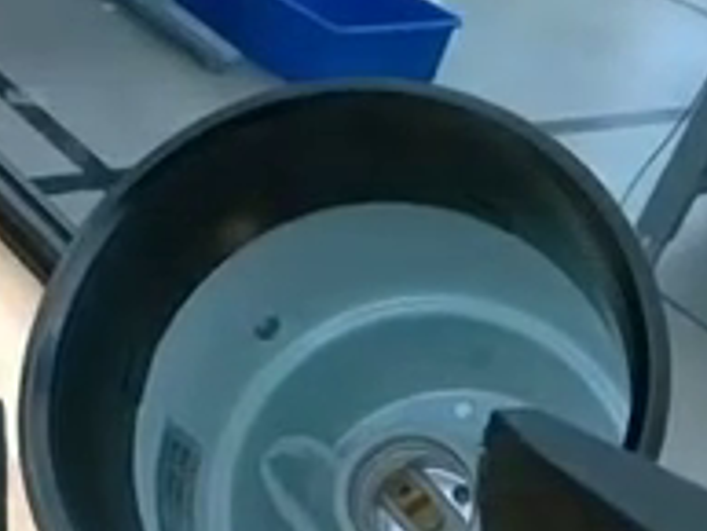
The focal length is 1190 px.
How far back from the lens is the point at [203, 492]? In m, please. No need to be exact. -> about 0.27 m
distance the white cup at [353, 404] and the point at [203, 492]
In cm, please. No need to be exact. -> about 5 cm
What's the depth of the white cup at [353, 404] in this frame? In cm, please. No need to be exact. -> about 30 cm
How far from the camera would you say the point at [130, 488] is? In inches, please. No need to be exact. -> about 9 in
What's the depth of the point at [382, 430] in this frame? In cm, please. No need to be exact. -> about 30 cm
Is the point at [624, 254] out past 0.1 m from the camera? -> yes
